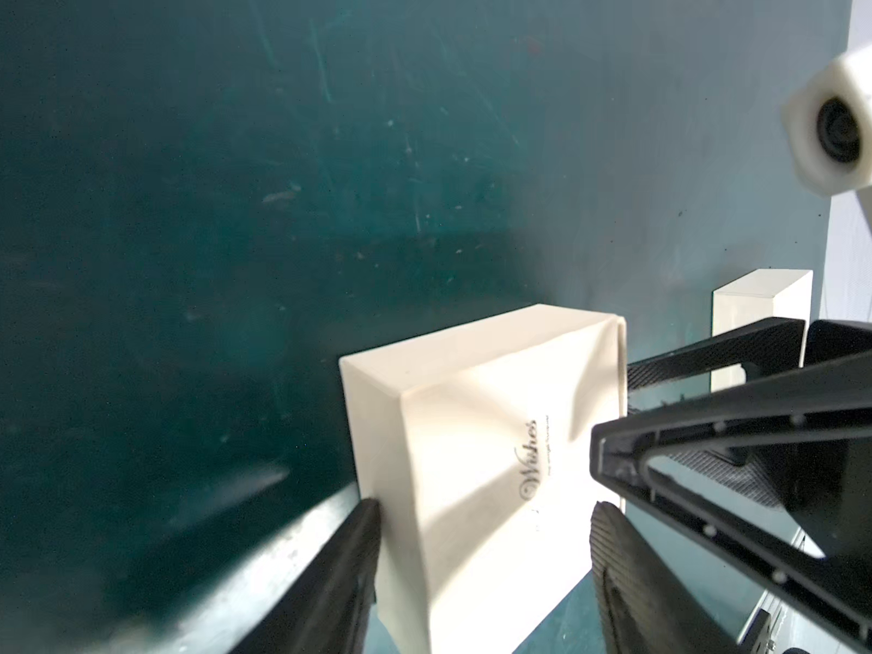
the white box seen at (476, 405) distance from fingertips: 3.1 centimeters.
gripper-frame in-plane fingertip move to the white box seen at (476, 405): Left by 0.3 centimeters, up by 3.0 centimeters.
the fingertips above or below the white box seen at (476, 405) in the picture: Below.
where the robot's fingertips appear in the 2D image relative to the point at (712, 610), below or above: Above.
